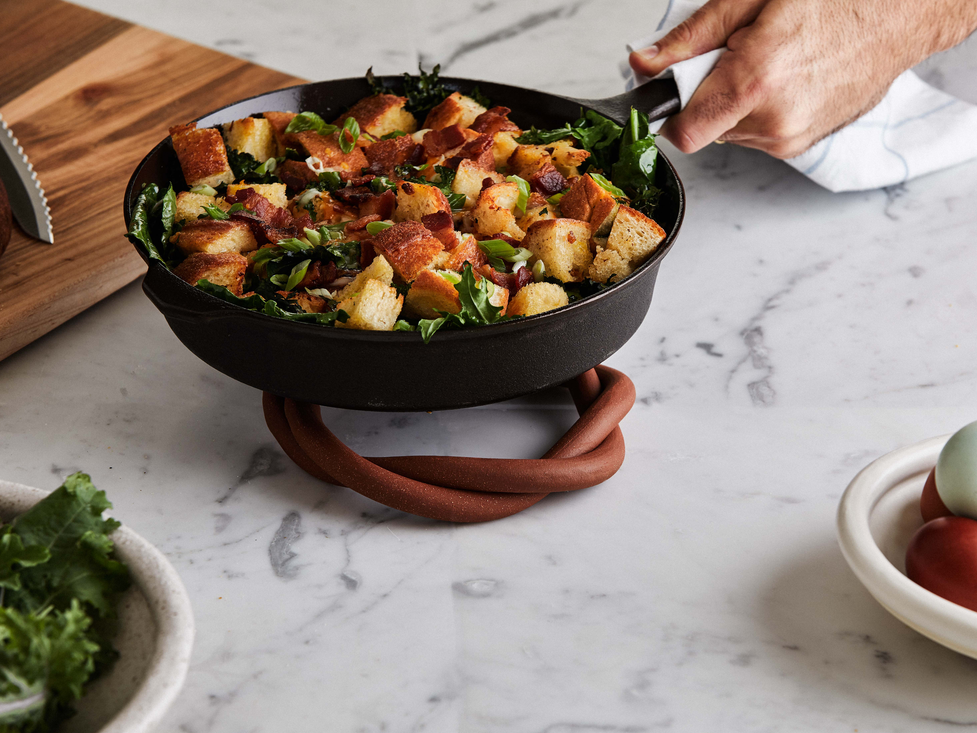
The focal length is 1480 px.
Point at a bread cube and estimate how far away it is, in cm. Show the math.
Position in the image: (214, 237)
Opposite edges: (172, 238), (253, 237)
Span in pixels = sqrt((253 - 172)^2 + (238 - 237)^2) = 81 px
Physical span: about 4.3 cm
Distance = focal length * physical span / span in pixels = 1480 * 4.3 / 81 = 78.6 cm
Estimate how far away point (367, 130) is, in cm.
89.6
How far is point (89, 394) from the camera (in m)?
0.838
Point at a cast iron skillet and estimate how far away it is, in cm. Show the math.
Position in the image: (407, 354)
Opposite edges: (170, 323), (670, 247)
Span in pixels = sqrt((670 - 170)^2 + (323 - 247)^2) = 506 px
Physical span: about 24.7 cm
Distance = focal length * physical span / span in pixels = 1480 * 24.7 / 506 = 72.2 cm
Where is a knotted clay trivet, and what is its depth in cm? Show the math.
Position in the image: (459, 473)
Opposite edges: (288, 456), (623, 449)
Span in pixels = sqrt((623 - 288)^2 + (456 - 449)^2) = 335 px
Physical span: about 17.0 cm
Distance = focal length * physical span / span in pixels = 1480 * 17.0 / 335 = 75.1 cm
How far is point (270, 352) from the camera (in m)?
0.710
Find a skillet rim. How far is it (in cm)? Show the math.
Position in the image: (373, 334)
Opposite edges: (136, 245), (677, 236)
Span in pixels = sqrt((677 - 136)^2 + (245 - 236)^2) = 541 px
Physical span: about 25.6 cm
Distance = focal length * physical span / span in pixels = 1480 * 25.6 / 541 = 70.0 cm
